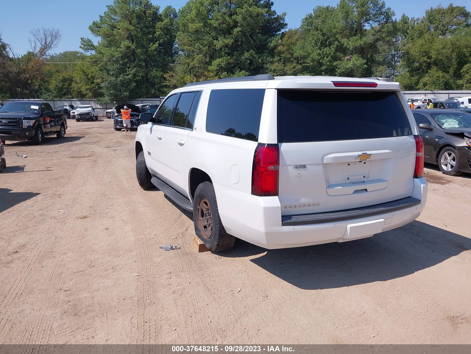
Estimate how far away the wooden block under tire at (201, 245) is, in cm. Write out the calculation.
Edge pixels: (194, 235), (208, 251)
Physical size ≈ 26.4 cm
Apparent size = √((208 − 194)² + (251 − 235)²) = 21 px
Focal length ≈ 370 px
Depth = focal length × physical size / apparent size = 370 × 26.4 / 21 = 465.1 cm
